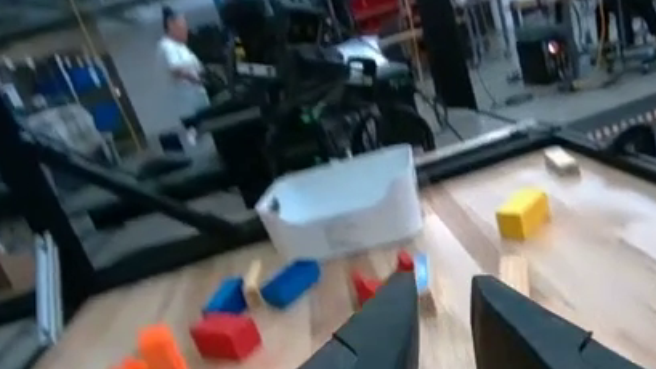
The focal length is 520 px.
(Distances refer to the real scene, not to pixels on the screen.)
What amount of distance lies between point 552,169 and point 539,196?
6.13 inches

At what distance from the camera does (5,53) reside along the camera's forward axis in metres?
4.641

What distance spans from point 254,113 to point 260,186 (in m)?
0.152

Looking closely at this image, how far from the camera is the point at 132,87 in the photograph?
480.9 centimetres

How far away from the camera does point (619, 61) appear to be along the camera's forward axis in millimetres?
4436

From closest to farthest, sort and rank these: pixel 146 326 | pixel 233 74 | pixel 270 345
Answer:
pixel 270 345
pixel 233 74
pixel 146 326

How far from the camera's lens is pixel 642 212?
1.606 ft

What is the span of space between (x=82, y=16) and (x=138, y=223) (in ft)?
13.575

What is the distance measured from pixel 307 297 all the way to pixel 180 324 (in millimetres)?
151

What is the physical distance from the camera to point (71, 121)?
4.456 meters

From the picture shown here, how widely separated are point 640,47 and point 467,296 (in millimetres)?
5039

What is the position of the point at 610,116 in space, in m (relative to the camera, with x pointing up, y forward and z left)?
(0.491, 3.486, -2.015)

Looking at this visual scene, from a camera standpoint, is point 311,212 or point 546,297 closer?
point 546,297

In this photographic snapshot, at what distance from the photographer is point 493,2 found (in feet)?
16.315

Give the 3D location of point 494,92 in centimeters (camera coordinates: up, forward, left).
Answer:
(91.5, 501.3, -166.0)

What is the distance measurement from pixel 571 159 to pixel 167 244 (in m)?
0.599

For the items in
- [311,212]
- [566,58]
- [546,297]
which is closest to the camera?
[546,297]

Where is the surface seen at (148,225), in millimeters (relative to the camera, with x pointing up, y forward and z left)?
(-81, 1062, 344)

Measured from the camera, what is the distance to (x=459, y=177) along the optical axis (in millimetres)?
765

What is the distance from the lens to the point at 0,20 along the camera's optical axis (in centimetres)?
458.9

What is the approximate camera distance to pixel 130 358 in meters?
0.558

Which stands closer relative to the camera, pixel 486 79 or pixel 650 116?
pixel 650 116

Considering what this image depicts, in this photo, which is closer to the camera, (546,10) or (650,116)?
(650,116)
